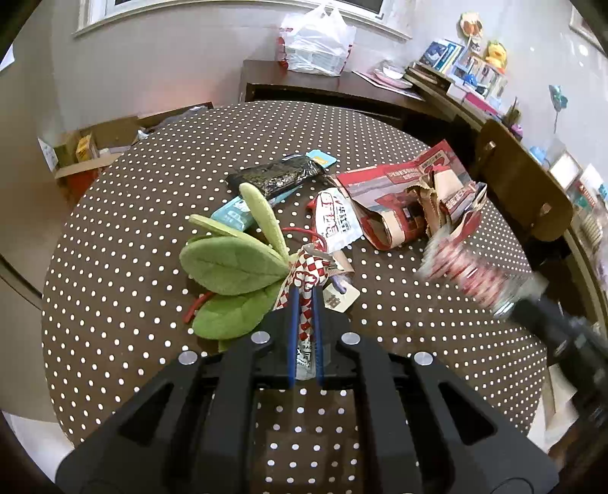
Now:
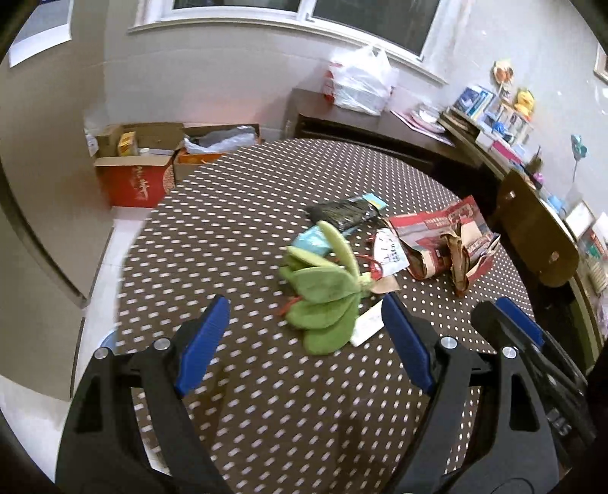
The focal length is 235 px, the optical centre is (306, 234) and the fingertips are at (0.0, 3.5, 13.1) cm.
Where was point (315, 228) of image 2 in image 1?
[237, 199]
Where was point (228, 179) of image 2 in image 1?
[150, 155]
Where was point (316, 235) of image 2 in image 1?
[238, 207]
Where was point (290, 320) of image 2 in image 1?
[194, 325]
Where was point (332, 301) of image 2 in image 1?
[249, 292]
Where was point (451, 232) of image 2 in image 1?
[421, 183]
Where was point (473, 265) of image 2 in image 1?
[457, 224]
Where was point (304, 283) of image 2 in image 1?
[197, 266]
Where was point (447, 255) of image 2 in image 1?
[420, 215]
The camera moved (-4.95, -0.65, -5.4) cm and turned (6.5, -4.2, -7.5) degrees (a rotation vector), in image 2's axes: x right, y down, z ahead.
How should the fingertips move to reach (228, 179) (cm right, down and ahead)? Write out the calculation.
In image 1: (150, 155)
Lens distortion: too large to triangulate
Depth: about 27.3 cm
Right of the camera: about -9.5 cm
Down from the camera: about -6.7 cm
From the fingertips = (right, down, depth) - fingertips = (-9.5, -6.7, 27.3) - (0.0, 3.5, 13.1) = (-9.5, -10.2, 14.2) cm
Would the fingertips close on that exact spot? no
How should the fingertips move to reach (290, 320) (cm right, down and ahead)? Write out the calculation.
In image 1: (194, 325)
Lens distortion: too large to triangulate
Depth: about 16.8 cm
Right of the camera: about -1.2 cm
Down from the camera: about 6.5 cm
From the fingertips = (right, down, depth) - fingertips = (-1.2, 6.5, 16.8) - (0.0, 3.5, 13.1) = (-1.2, 3.0, 3.7) cm
Would the fingertips close on that exact spot? no
